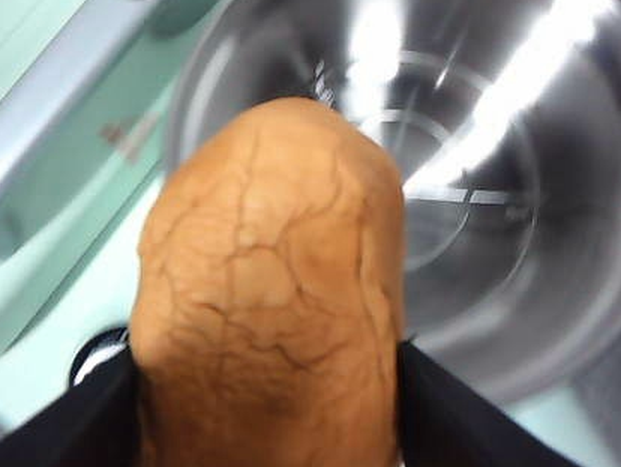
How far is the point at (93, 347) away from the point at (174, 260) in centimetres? approx. 17.5 cm
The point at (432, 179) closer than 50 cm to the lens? yes
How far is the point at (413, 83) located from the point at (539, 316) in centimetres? approx. 9.6 cm
